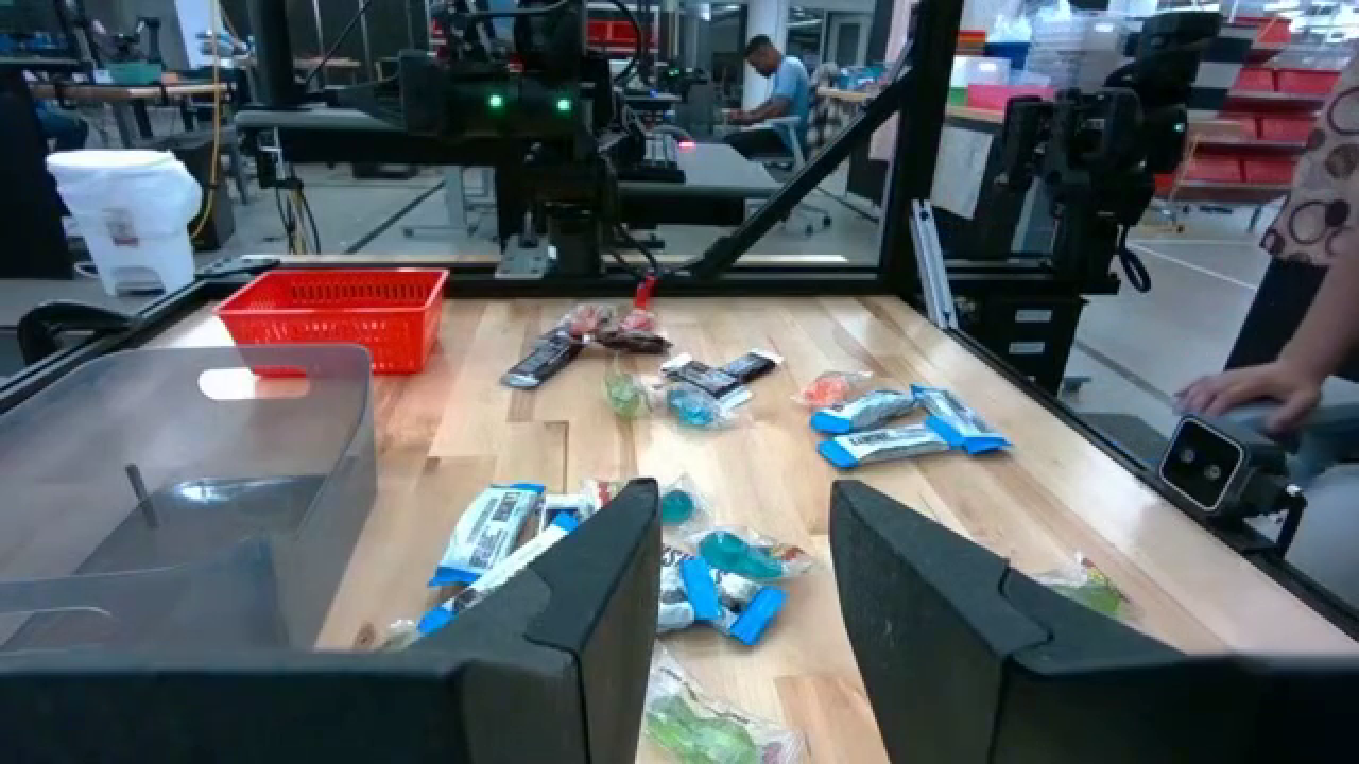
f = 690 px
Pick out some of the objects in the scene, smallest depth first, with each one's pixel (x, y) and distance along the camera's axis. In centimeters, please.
- blue and white snack bar: [686, 591], 30.8 cm
- blue and white snack bar: [748, 608], 30.9 cm
- blue and white snack bar: [485, 535], 33.7 cm
- clear plastic bin: [215, 497], 37.6 cm
- blue and white snack bar: [854, 450], 43.9 cm
- blue and white snack bar: [950, 417], 48.1 cm
- blue and white snack bar: [880, 406], 48.8 cm
- red plastic basket: [396, 315], 51.5 cm
- red storage bin: [979, 96], 203.1 cm
- white plastic bucket: [132, 211], 303.0 cm

